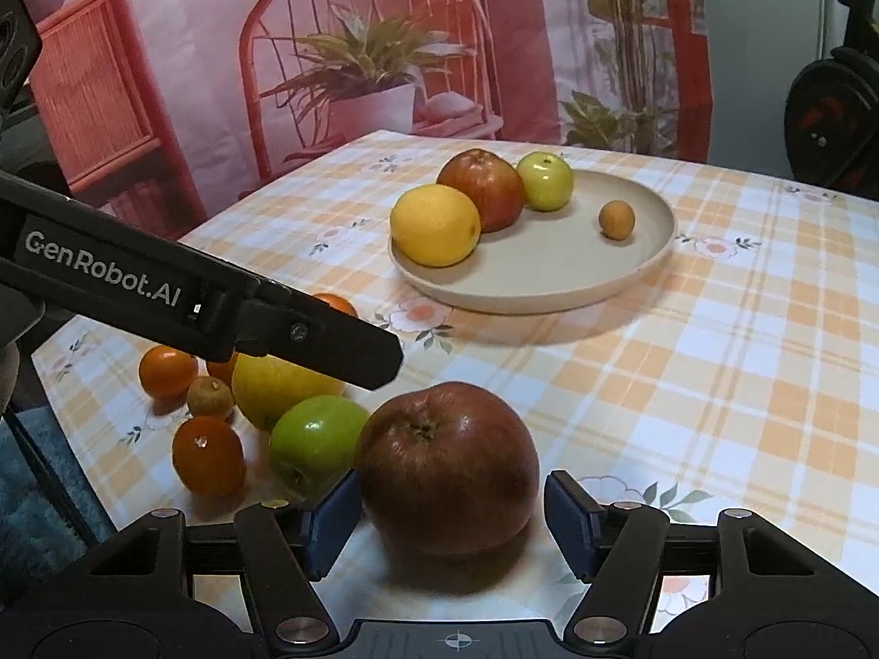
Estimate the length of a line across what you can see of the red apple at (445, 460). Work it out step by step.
True span ~ 5.0 cm
Opposite edges: (425, 389), (473, 556)
Span in pixels = sqrt((473 - 425)**2 + (556 - 389)**2) = 174 px
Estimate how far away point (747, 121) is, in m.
1.20
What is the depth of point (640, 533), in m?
0.08
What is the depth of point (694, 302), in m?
0.27
